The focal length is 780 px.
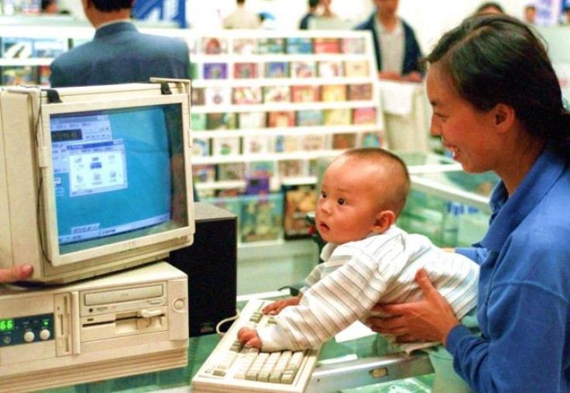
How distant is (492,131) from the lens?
4.56 feet

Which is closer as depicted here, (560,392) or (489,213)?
(560,392)

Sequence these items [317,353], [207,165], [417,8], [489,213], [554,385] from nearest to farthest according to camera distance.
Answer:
[554,385], [317,353], [489,213], [207,165], [417,8]

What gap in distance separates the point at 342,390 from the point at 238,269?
107 inches

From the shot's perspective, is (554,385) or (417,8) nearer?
(554,385)

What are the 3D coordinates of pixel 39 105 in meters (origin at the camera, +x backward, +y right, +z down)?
(-1.31, -0.41, -0.15)

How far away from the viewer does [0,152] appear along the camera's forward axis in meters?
1.34

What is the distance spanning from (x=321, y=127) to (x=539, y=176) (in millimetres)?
3184

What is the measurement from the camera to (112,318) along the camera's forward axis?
1.43 meters

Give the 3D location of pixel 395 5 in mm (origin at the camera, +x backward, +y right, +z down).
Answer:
(-5422, 766, -1323)

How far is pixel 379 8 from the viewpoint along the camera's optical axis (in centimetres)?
544

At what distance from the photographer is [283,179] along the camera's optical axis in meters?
4.49

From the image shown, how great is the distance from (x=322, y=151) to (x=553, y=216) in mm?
3274

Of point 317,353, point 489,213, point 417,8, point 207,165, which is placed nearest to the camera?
point 317,353

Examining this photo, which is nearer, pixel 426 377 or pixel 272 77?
pixel 426 377

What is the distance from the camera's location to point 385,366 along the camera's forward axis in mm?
1620

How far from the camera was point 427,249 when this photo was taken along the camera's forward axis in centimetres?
164

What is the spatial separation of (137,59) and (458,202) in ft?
4.91

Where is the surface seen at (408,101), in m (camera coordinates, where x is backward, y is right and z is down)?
(-4.60, 0.73, -0.56)

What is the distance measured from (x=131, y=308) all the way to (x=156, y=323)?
0.06 meters

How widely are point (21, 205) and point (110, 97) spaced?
0.26 m

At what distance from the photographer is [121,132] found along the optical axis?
57.6 inches

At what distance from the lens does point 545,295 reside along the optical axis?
1.29 m
